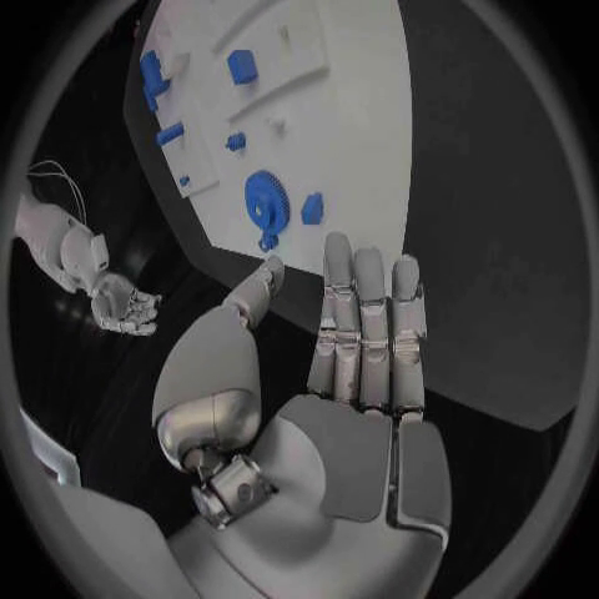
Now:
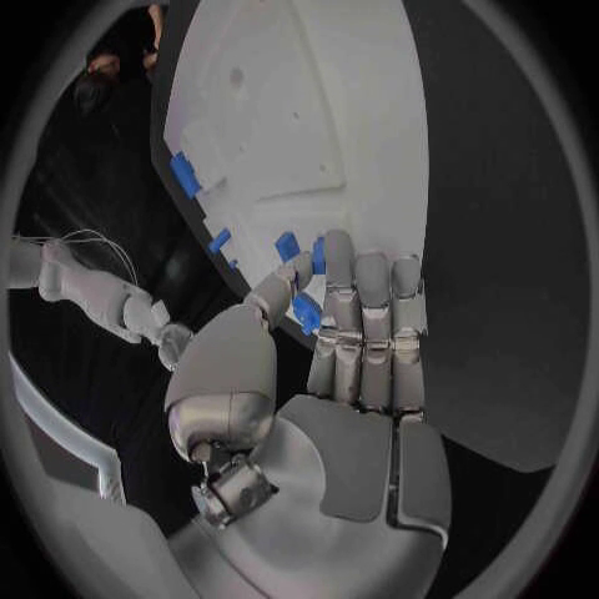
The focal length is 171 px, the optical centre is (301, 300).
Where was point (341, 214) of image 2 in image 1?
[305, 0]
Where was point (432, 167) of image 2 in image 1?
moved
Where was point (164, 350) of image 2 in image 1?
[98, 302]
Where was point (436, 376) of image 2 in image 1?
[451, 259]
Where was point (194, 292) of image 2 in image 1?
[153, 277]
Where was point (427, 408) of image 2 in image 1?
[433, 349]
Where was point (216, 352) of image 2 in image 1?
moved
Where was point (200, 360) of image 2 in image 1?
moved
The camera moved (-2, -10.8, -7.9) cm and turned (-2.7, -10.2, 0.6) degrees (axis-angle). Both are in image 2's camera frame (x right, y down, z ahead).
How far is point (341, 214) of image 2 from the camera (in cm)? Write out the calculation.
In image 1: (305, 0)
Lens distortion: too large to triangulate
Depth ≈ 10.9 cm
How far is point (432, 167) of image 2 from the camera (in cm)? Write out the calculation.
In image 1: it moved, so can't triangulate
Depth ≈ 6.3 cm
